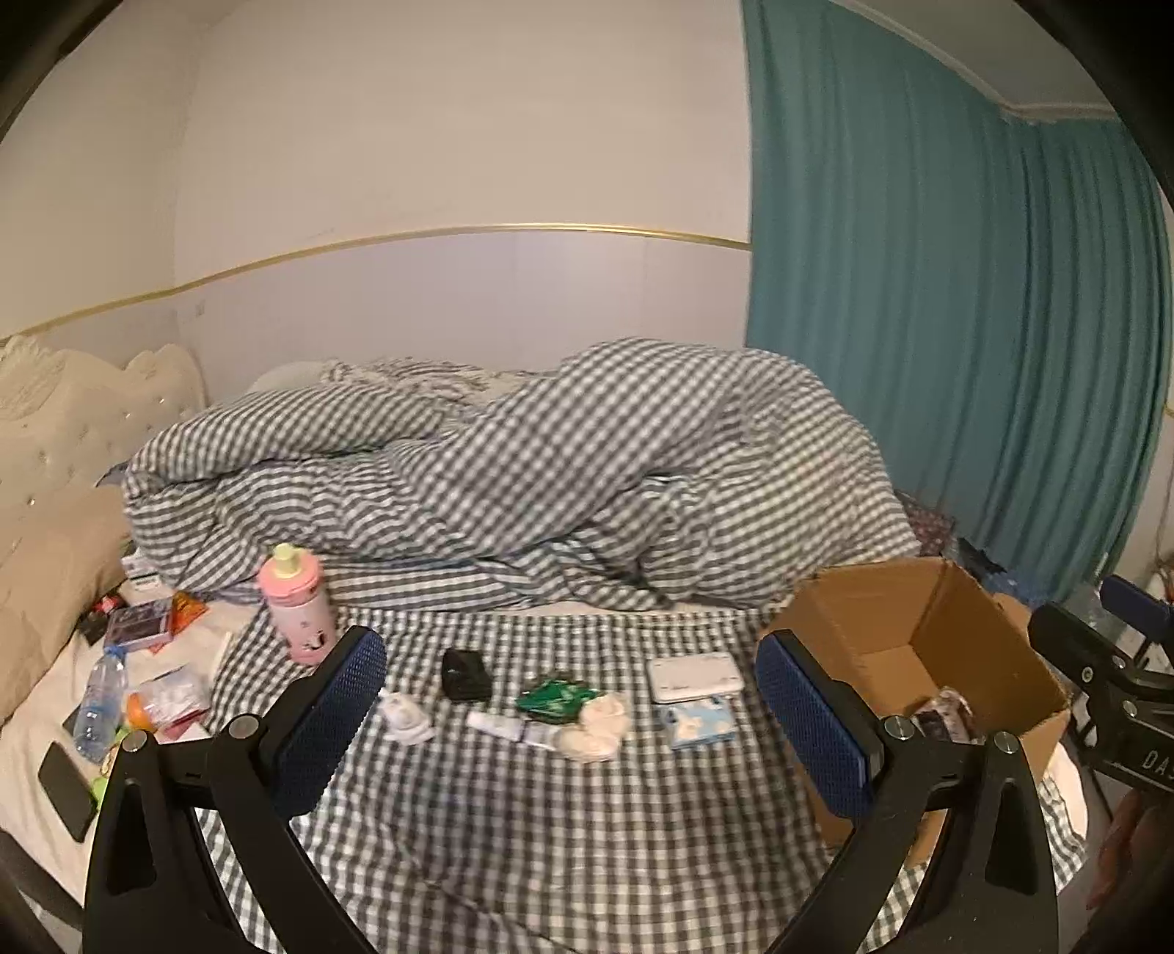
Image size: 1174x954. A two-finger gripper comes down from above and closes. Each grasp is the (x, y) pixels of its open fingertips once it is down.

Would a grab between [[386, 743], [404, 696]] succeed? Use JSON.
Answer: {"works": true}

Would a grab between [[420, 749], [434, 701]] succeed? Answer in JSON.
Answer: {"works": false, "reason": "slips"}

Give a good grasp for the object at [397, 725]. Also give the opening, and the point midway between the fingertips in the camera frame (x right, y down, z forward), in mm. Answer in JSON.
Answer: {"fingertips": [[376, 732], [435, 704]], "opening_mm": 72, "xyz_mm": [-169, 223, 409]}

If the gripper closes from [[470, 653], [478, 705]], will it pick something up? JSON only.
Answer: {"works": true}

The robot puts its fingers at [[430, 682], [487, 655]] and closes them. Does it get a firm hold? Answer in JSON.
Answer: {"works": true}

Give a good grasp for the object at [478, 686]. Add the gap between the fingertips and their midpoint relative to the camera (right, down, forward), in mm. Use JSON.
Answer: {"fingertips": [[434, 688], [496, 673]], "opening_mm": 74, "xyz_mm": [-119, 204, 482]}

